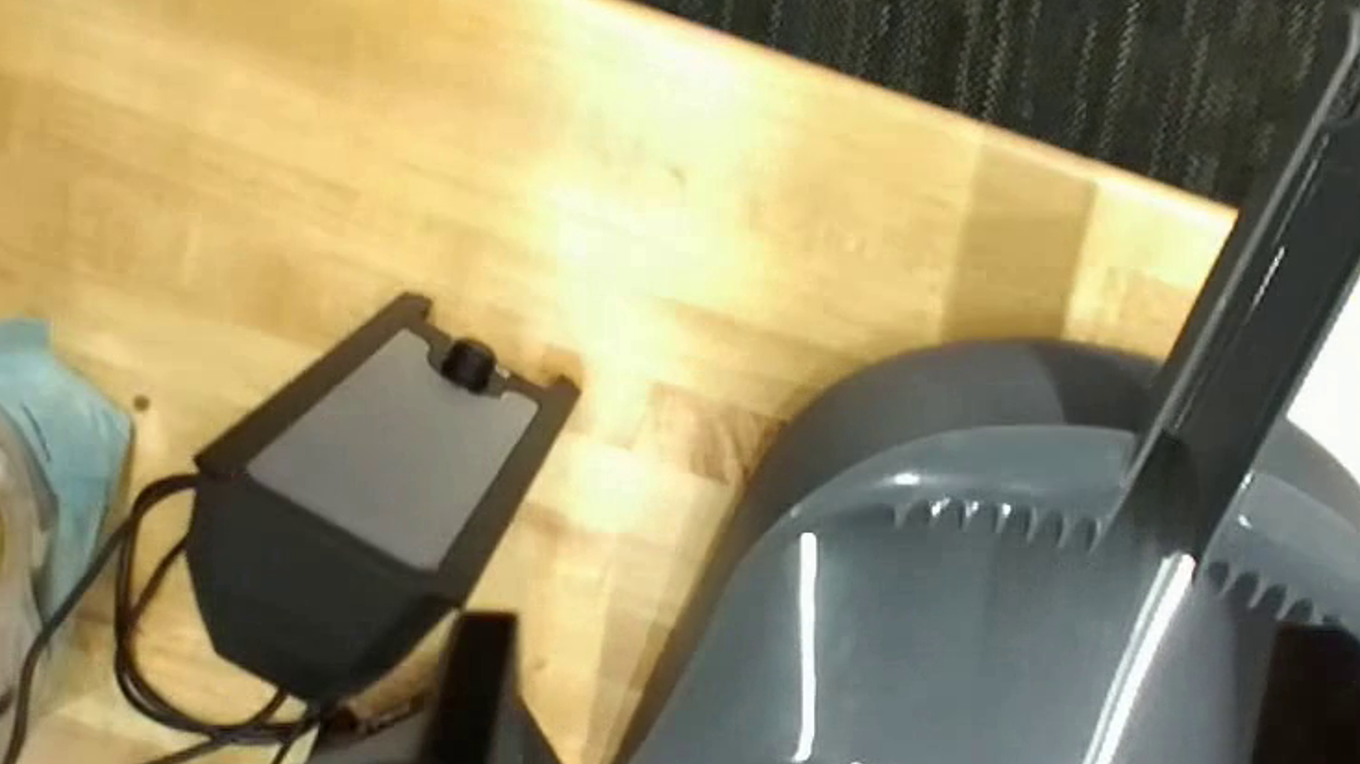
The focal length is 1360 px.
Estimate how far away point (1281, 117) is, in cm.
136.1
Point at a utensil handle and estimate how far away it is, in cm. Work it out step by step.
Position in the image: (1316, 215)
Edges: (1224, 247), (1339, 310)
Apparent span = √((1339 − 1224)² + (310 − 247)²) = 131 px
Actual span ≈ 3.2 cm
Distance from the camera = focal length × actual span / apparent span = 1360 × 3.2 / 131 = 33.2 cm
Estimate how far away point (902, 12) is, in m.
1.355
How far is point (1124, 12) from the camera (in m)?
1.343
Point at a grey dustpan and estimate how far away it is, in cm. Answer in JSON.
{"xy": [1044, 515], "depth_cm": 36.1}
